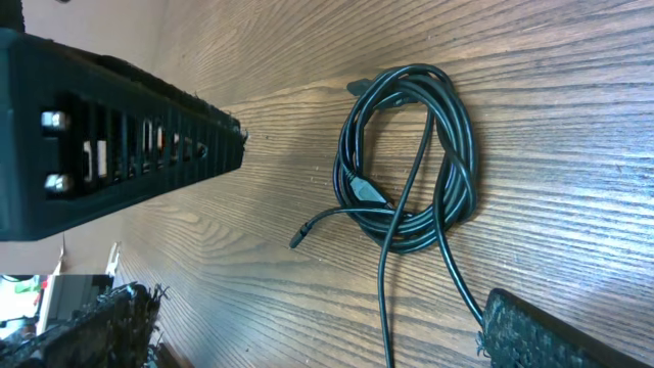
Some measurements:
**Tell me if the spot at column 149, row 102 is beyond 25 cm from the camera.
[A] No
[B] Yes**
A

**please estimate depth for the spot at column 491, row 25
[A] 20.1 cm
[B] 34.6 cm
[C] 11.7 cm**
A

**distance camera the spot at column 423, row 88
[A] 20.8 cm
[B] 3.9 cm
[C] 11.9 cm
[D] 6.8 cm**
A

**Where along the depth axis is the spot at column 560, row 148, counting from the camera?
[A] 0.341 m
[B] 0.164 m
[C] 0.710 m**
B

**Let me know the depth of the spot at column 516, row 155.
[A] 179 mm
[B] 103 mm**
A

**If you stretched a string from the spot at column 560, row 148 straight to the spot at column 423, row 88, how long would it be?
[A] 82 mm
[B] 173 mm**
A

